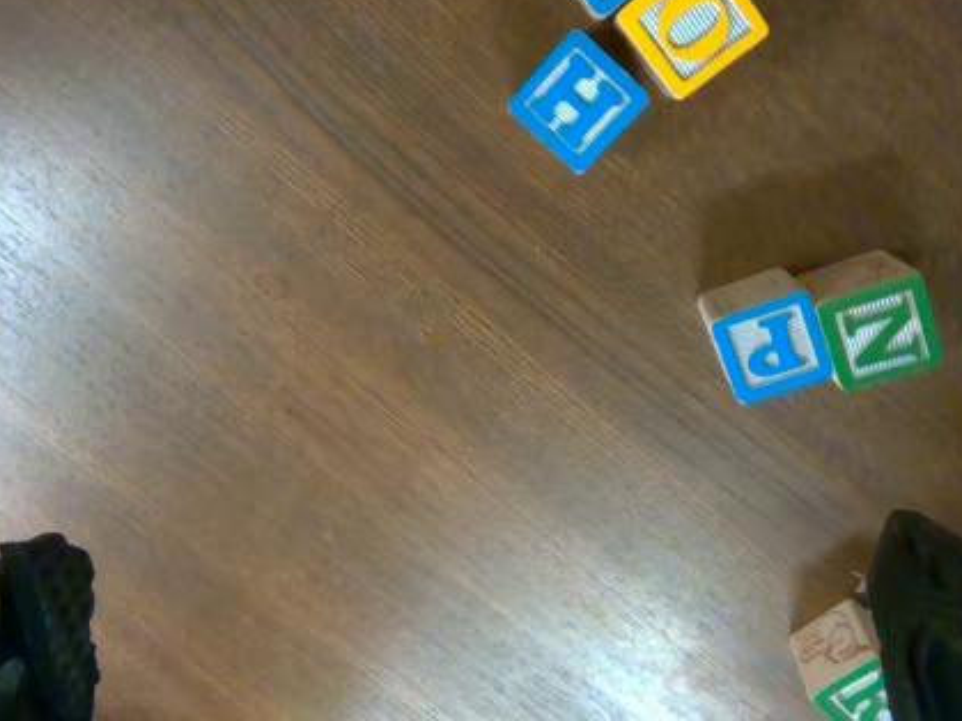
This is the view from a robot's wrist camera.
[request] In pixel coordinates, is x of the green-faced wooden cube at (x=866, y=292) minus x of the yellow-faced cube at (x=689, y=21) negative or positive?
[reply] positive
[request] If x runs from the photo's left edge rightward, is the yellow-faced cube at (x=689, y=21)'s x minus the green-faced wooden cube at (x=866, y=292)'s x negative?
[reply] yes
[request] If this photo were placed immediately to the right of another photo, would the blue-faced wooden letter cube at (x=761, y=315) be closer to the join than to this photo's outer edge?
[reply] no
